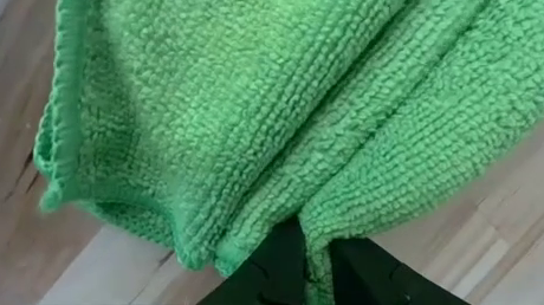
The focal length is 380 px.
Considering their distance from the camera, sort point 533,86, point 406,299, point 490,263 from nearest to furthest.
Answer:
point 406,299
point 533,86
point 490,263

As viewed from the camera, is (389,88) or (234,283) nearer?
(234,283)

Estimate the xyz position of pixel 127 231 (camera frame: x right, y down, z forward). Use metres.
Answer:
(-0.043, 0.023, 0.114)

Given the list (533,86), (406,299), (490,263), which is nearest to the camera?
(406,299)

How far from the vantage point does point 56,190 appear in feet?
0.322

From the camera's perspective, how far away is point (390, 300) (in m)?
0.060

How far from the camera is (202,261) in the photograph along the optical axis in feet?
0.351

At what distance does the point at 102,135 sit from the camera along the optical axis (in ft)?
0.335

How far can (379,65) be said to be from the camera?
0.317 ft

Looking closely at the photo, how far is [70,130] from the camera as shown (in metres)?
0.098

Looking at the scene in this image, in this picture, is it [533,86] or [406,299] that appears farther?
[533,86]

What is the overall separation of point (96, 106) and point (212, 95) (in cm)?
3.0

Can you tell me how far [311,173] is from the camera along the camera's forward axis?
9.9cm

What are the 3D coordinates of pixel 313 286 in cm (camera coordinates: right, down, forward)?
(1.0, 3.3, 9.2)

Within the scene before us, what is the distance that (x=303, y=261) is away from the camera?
0.077 metres

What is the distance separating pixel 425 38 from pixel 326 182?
0.143 ft

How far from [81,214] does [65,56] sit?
0.150ft

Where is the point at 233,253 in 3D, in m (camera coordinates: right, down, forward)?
(-0.010, 0.028, 0.104)

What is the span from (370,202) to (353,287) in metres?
0.028

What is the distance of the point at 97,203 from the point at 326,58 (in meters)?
0.075

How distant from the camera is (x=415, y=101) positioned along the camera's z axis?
0.317ft

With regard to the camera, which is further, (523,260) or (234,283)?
(523,260)

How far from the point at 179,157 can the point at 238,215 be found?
0.022 meters
